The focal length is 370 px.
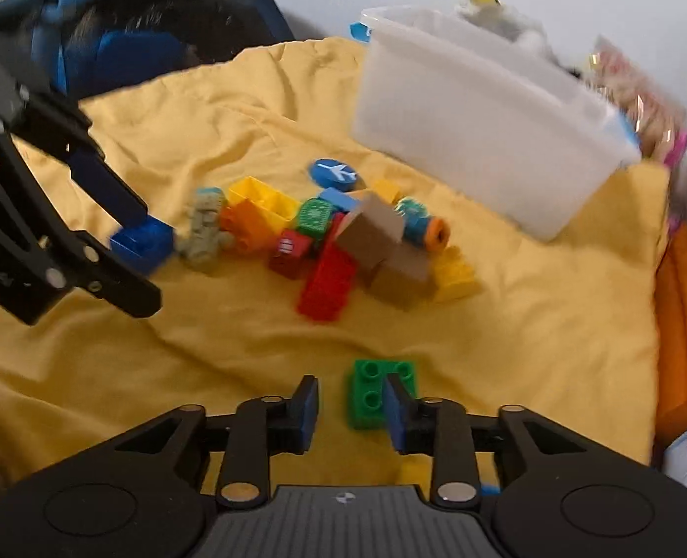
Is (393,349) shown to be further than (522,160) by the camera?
No

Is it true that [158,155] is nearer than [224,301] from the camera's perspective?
No

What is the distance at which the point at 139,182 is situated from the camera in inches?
9.39

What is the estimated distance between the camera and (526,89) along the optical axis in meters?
0.234

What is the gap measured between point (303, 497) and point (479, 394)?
0.168m

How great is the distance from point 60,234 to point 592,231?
18.44 inches

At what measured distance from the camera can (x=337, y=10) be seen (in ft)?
2.734

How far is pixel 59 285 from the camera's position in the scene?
0.089 metres

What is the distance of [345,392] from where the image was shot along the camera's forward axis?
0.180m

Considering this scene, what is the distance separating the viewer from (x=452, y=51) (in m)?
0.243

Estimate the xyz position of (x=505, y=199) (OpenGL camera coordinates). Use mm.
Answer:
(155, 78, -326)

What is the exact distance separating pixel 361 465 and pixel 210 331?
102 millimetres

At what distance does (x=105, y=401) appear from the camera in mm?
142

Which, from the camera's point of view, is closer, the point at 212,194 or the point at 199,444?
the point at 199,444

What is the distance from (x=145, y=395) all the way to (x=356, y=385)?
10.3 centimetres

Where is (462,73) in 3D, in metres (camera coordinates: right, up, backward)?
(0.096, 0.171, -0.260)

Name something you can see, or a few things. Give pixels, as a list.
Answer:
- green studded brick (373,392)

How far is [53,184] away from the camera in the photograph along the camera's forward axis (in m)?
0.223
